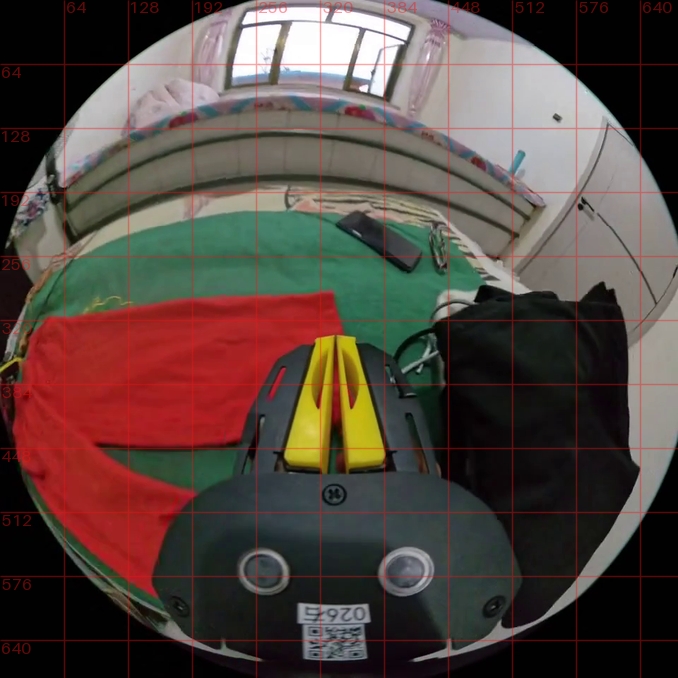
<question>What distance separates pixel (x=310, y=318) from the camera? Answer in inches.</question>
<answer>11.0 in</answer>
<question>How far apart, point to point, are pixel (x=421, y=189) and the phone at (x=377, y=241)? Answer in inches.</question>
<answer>42.5 in</answer>
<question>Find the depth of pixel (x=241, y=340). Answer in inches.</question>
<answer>9.4 in</answer>
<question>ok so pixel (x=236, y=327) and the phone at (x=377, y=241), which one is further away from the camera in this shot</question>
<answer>the phone at (x=377, y=241)</answer>
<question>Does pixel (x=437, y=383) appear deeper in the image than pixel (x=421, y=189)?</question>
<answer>no</answer>
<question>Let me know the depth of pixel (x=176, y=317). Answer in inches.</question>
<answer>8.8 in</answer>
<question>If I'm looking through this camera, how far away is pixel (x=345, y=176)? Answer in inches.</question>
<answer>35.2 in</answer>
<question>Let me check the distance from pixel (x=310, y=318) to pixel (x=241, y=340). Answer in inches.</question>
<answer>3.9 in</answer>
